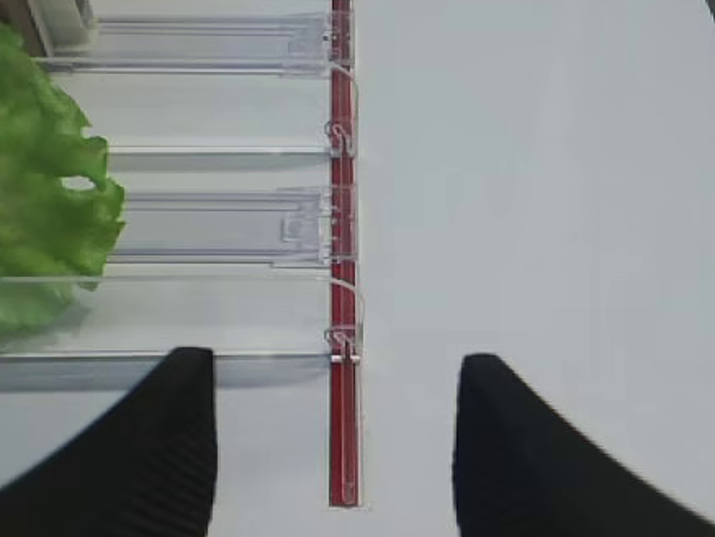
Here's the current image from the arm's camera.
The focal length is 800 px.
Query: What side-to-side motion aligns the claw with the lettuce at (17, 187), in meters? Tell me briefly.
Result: Around 0.115 metres to the left.
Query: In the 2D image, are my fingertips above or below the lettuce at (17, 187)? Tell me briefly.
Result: The fingertips appear below the lettuce at (17, 187) in the 2D image.
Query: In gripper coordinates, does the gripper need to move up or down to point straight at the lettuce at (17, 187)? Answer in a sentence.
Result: Move down.
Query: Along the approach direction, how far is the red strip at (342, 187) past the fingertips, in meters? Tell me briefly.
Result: 0.239 metres forward.
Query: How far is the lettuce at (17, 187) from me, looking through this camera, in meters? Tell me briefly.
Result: 0.283 metres or so.
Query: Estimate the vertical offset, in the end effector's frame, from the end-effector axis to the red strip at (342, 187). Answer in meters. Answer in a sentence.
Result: You'd move 0.048 metres down.
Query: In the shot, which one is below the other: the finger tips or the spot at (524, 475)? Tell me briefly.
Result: In the shot, the spot at (524, 475) is below the finger tips.
